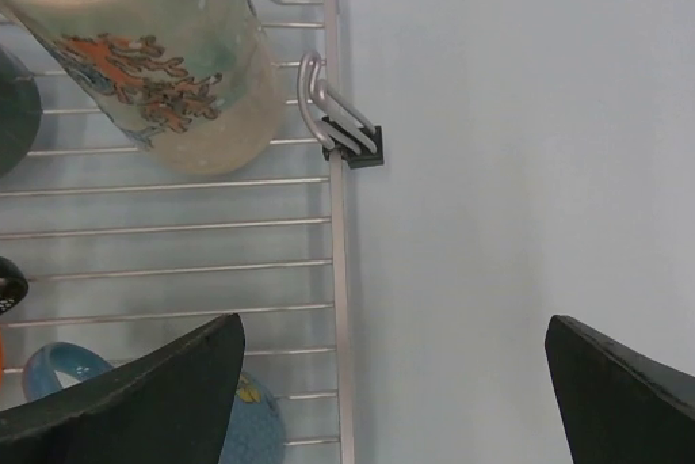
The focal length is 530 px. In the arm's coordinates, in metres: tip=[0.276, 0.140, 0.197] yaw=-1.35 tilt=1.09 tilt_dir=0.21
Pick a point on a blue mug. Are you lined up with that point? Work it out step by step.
Blue mug: pixel (236, 460)
Going straight down, the gripper lands at: (389, 353)
Offset right in the image ≈ -0.060 m
Offset up in the image ≈ -0.046 m
Image right, in the arm's axes = (cos(yaw), sin(yaw)) = (cos(-1.35), sin(-1.35)) = (0.219, -0.976)
Image up, in the arm's axes = (-sin(yaw), cos(yaw)) = (0.976, 0.219)
Move = offset right * image right + offset up * image up = -0.060 * (0.219, -0.976) + (-0.046) * (0.976, 0.219) = (-0.058, 0.048) m
Goal = tip + move = (0.276, 0.140) + (-0.058, 0.048) = (0.218, 0.188) m
Distance to move = sqrt((-0.058)^2 + 0.048^2) = 0.075 m
Lined up (within 0.02 m)? 0.075 >= 0.02, so no
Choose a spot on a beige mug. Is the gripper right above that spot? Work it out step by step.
Beige mug: pixel (134, 33)
Going straight down, the gripper lands at: (389, 353)
Offset right in the image ≈ -0.085 m
Offset up in the image ≈ 0.097 m
Image right, in the arm's axes = (cos(yaw), sin(yaw)) = (cos(-1.35), sin(-1.35)) = (0.219, -0.976)
Image up, in the arm's axes = (-sin(yaw), cos(yaw)) = (0.976, 0.219)
Move = offset right * image right + offset up * image up = -0.085 * (0.219, -0.976) + 0.097 * (0.976, 0.219) = (0.076, 0.104) m
Goal = tip + move = (0.276, 0.140) + (0.076, 0.104) = (0.352, 0.244) m
Distance to move = sqrt(0.076^2 + 0.104^2) = 0.129 m
Lined up (within 0.02 m)? 0.129 >= 0.02, so no
